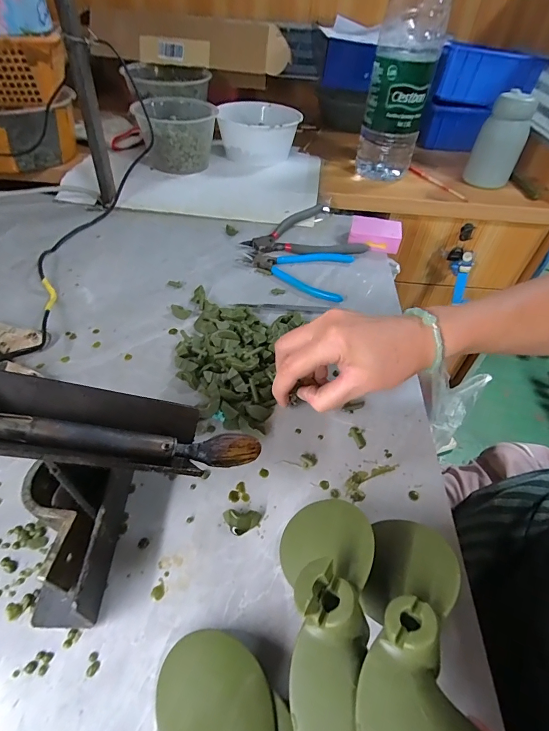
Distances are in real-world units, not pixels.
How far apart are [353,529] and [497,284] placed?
0.743 metres

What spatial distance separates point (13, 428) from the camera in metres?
0.196

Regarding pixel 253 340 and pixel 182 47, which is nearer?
pixel 253 340

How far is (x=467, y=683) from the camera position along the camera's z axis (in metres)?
0.212

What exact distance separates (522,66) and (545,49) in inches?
6.25

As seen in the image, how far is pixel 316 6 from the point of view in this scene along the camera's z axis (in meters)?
0.986

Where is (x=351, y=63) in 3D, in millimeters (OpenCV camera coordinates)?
(150, -594, 720)

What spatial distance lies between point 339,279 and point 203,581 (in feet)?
1.232

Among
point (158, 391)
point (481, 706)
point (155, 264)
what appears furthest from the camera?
point (155, 264)

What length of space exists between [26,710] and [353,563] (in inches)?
7.66

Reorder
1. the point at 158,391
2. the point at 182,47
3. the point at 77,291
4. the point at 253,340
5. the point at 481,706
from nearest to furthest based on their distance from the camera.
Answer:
the point at 481,706 → the point at 158,391 → the point at 253,340 → the point at 77,291 → the point at 182,47

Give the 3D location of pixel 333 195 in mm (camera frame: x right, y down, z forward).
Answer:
(106, -305, 656)

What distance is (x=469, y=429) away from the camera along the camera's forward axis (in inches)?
46.02

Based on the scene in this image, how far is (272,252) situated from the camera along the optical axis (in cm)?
51.3

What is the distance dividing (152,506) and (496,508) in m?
0.307

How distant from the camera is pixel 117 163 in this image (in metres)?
0.697

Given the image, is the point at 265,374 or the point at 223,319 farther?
the point at 223,319

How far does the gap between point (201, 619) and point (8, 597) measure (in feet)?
0.403

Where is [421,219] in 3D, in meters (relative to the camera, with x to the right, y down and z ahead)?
(0.272, -0.271, 0.679)

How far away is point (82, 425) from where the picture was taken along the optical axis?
0.698 feet

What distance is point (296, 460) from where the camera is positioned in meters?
0.305

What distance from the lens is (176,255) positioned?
1.683ft
